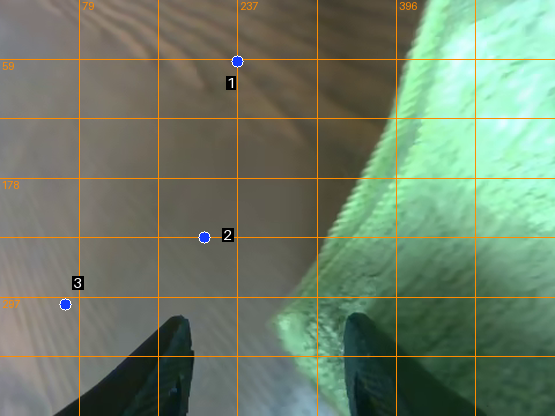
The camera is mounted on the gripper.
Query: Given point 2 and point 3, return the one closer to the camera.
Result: point 2
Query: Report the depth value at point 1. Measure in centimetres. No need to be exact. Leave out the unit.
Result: 19
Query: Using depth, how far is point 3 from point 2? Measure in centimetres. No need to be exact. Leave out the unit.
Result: 10
